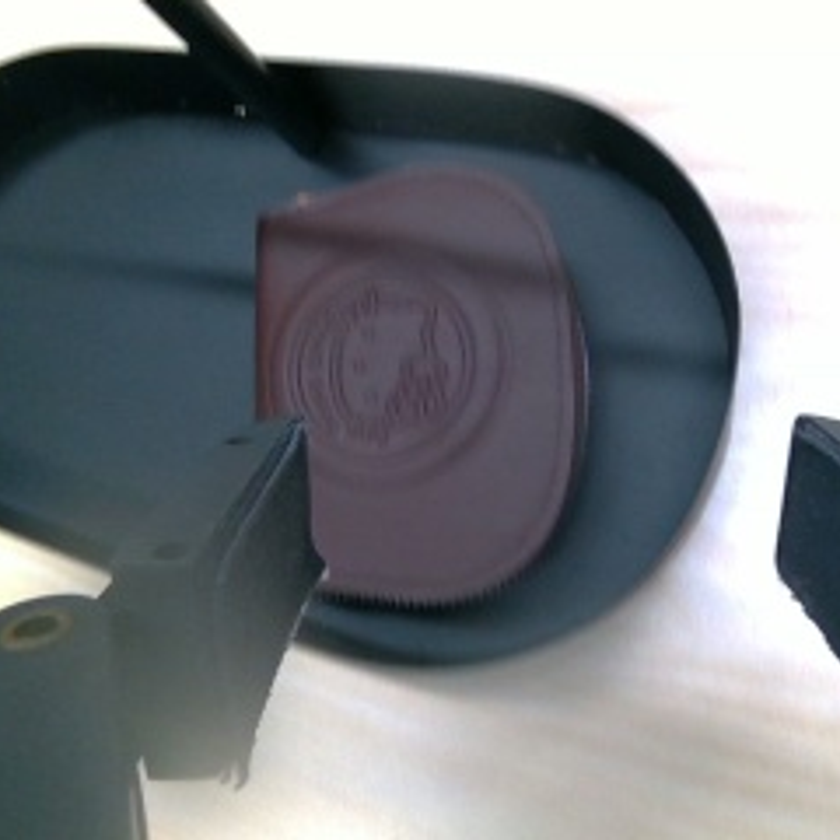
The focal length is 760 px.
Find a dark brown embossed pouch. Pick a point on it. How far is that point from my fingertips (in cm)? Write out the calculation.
Where the fingertips would meet: pixel (538, 463), depth ≈ 11.2 cm
Dark brown embossed pouch: pixel (428, 393), depth ≈ 18.3 cm
Forward = object depth − fingertip depth = 18.3 − 11.2 = 7.1 cm
Right of the fingertips ≈ -2.1 cm
Down from the fingertips ≈ -1.3 cm
Straight-line distance = √(forward² + right² + down²) = √(7.1² + (-2.1)² + (-1.3)²) = 7.5 cm
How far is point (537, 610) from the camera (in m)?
0.194
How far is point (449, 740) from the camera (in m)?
0.195
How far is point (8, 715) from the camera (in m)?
0.055
